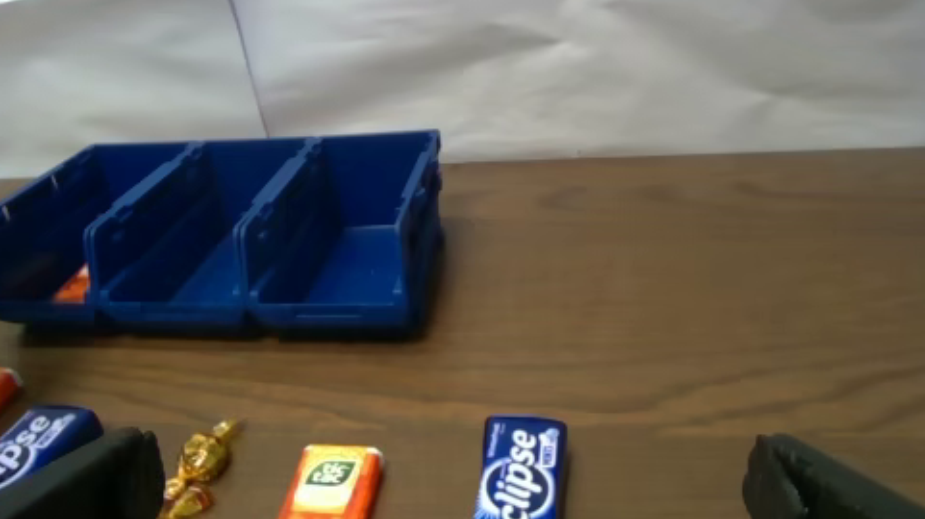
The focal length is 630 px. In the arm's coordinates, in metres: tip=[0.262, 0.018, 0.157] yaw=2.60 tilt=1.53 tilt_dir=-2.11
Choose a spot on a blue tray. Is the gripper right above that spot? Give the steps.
Blue tray: at (337, 283)
Going straight down, the gripper lands: below the image
Offset right in the image ≈ -0.110 m
Offset up in the image ≈ 0.301 m
Image right, in the arm's axes = (cos(yaw), sin(yaw)) = (cos(2.60), sin(2.60)) = (-0.857, 0.516)
Image up, in the arm's axes = (-sin(yaw), cos(yaw)) = (-0.516, -0.857)
Move = offset right * image right + offset up * image up = -0.110 * (-0.857, 0.516) + 0.301 * (-0.516, -0.857) = (-0.061, -0.315) m
Goal = tip + move = (0.262, 0.018) + (-0.061, -0.315) = (0.201, -0.297) m
Length of the move = sqrt((-0.061)^2 + (-0.315)^2) = 0.321 m
Lined up (within 0.02 m)? 0.321 >= 0.02, so no
